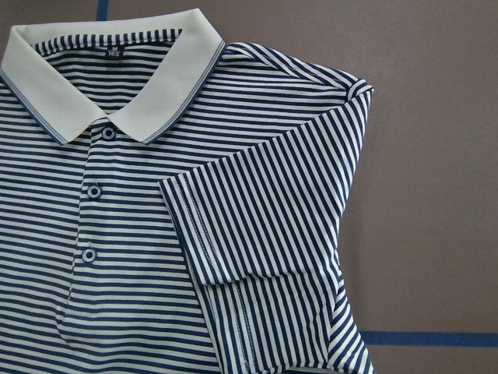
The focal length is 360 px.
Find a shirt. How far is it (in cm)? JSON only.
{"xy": [179, 161], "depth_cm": 29.2}
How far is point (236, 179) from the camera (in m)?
0.286
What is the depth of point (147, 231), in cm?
28.3
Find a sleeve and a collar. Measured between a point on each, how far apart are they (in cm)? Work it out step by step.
Sleeve: at (257, 212), depth: about 27.9 cm
Collar: at (64, 112), depth: about 29.7 cm
Gap across the image: about 17.8 cm
Depth gap = 29.7 - 27.9 = 1.8 cm
Distance = sqrt(gap across the image^2 + depth gap^2) = sqrt(17.8^2 + 1.8^2) = 17.9 cm
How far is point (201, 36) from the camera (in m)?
0.300
